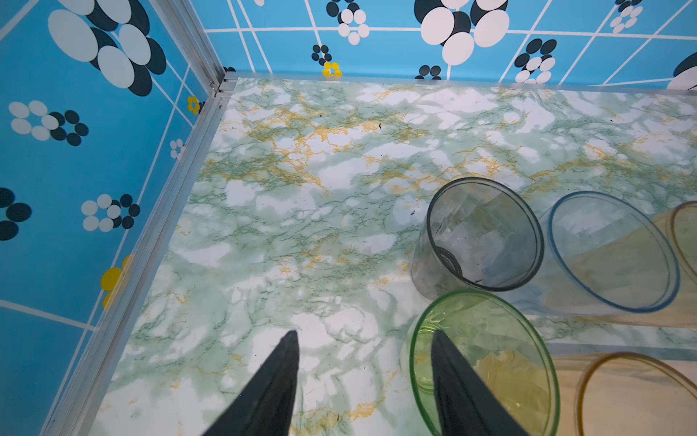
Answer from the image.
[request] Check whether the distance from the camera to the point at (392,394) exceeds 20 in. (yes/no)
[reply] no
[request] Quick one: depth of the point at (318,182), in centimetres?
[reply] about 36.9 cm
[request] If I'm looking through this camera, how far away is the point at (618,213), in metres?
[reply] about 0.196 m
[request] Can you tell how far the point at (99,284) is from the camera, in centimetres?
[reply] about 31.8 cm
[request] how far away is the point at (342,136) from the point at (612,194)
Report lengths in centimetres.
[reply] about 41.5 cm
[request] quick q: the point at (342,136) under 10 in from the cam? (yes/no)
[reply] no
